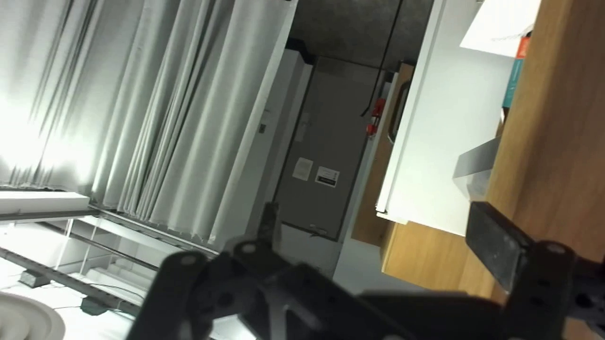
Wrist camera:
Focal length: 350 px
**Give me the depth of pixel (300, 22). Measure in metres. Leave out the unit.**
4.22

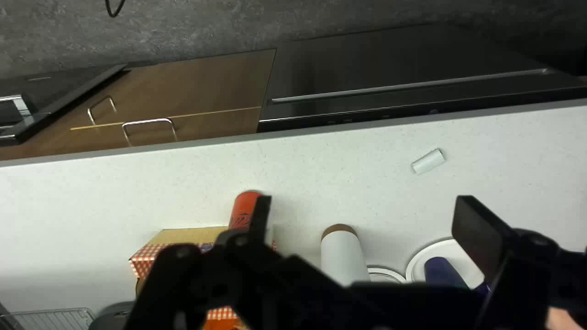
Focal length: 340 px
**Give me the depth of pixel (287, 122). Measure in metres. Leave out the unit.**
0.64

